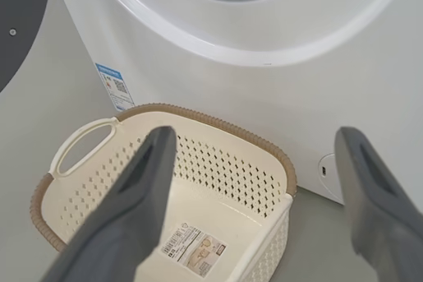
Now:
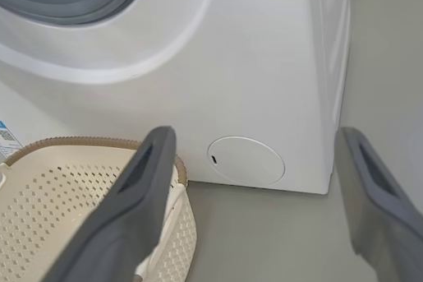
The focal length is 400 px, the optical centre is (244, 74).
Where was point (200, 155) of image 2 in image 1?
[311, 163]
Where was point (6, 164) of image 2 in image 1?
[117, 119]
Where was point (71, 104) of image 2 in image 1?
[191, 73]
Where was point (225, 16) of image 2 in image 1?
[401, 24]
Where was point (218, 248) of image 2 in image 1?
[310, 265]
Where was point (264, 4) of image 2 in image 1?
out of view
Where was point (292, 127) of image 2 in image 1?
out of view
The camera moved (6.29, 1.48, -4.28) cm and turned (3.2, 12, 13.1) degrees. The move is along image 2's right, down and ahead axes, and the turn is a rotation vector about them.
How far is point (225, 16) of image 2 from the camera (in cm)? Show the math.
Same point in image 1: (401, 24)
Lens distortion: small
With the camera's turn undone = (401, 24) rotated by (-3.2, -12, -13.1) degrees = (299, 26)
Shift in x = 299 - 225 = 74 px
Pixels from centre = 299 - 244 = 55 px
Depth = (focal length · move right - pixels from centre · move ahead) / shift = (400 · 6.29 - 55 · (-4.28)) / 74 = (2516 - (-235.4)) / 74 = 2751.4 / 74 = 37.2 cm
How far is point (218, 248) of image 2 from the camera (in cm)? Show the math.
Same point in image 1: (310, 265)
Lens distortion: small
With the camera's turn undone = (310, 265) rotated by (-3.2, -12, -13.1) degrees = (271, 277)
Shift in x = 271 - 218 = 53 px
Pixels from centre = 271 - 244 = 27 px
Depth = (focal length · move right - pixels from centre · move ahead) / shift = (400 · 6.29 - 27 · (-4.28)) / 53 = (2516 - (-115.56)) / 53 = 2631.56 / 53 = 49.7 cm
